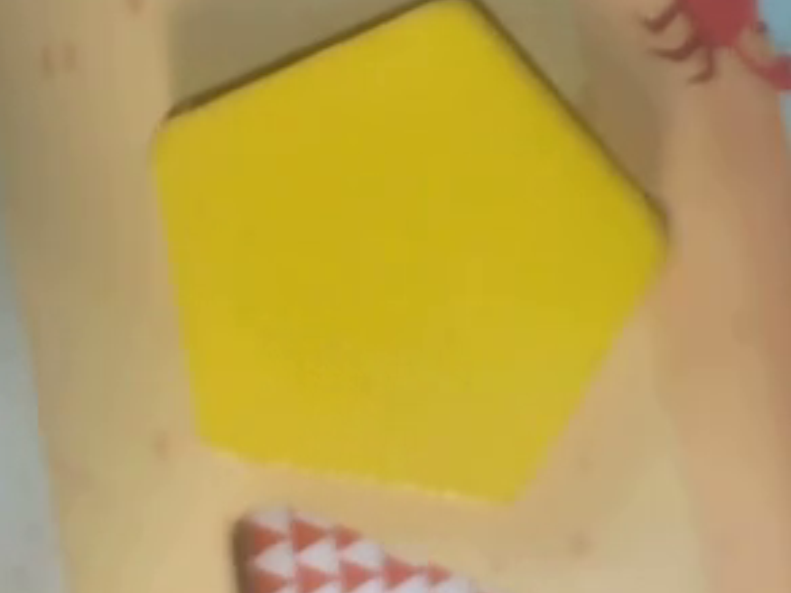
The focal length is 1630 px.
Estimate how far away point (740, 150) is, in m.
0.118
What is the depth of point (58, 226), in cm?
12.0
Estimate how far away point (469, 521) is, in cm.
12.5
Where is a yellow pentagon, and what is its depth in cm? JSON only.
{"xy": [413, 253], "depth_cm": 11.4}
